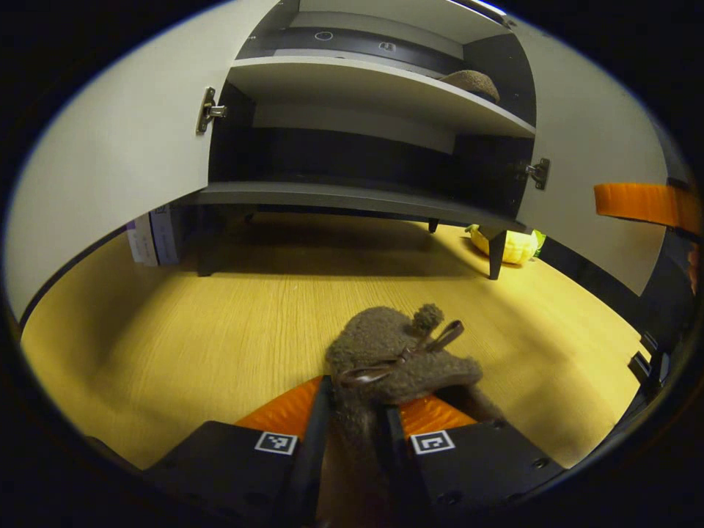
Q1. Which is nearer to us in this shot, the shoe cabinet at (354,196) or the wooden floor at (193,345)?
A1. the wooden floor

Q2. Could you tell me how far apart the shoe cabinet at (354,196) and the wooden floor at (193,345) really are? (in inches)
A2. 9 inches

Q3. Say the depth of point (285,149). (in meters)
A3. 0.43 meters

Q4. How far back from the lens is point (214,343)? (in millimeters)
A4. 176 millimeters

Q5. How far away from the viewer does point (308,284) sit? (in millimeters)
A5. 291 millimeters

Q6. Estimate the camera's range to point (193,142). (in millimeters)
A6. 158 millimeters

